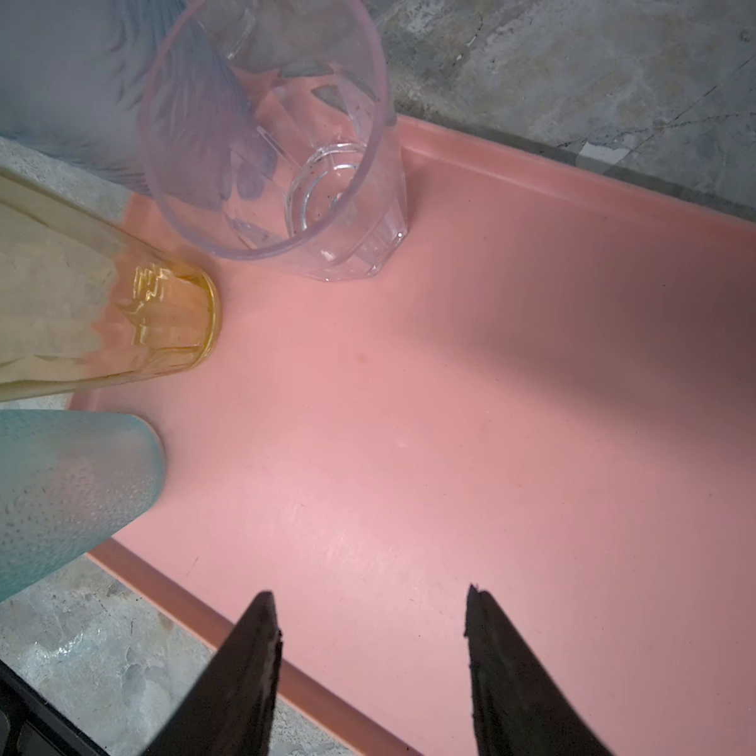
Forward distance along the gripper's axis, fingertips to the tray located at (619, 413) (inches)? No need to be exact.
4 in
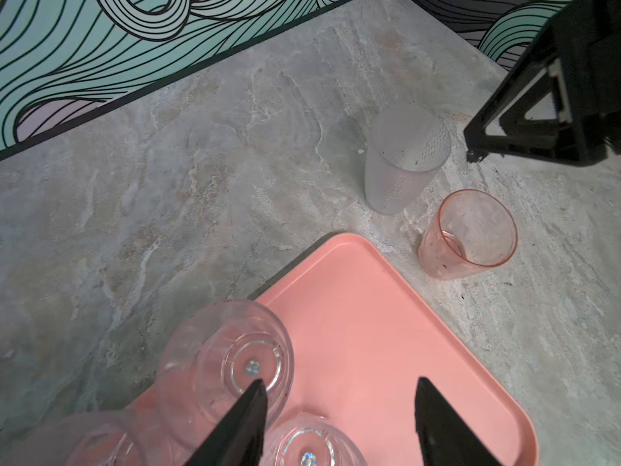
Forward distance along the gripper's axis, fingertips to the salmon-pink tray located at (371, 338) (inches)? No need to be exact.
5 in
